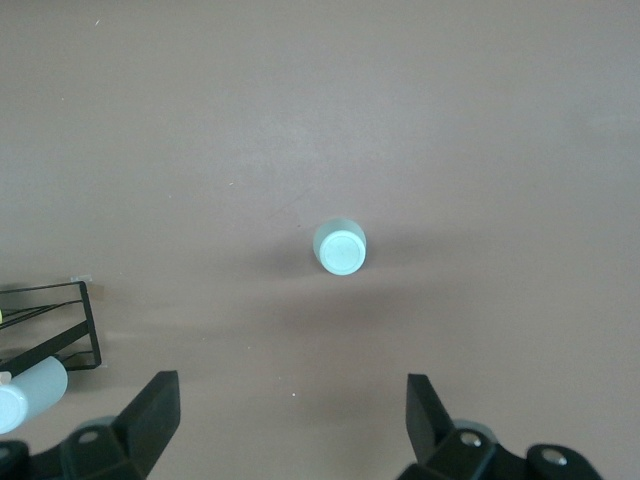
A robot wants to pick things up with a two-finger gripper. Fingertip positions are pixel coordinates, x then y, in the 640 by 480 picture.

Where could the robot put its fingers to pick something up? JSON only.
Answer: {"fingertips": [[311, 257], [368, 236]]}

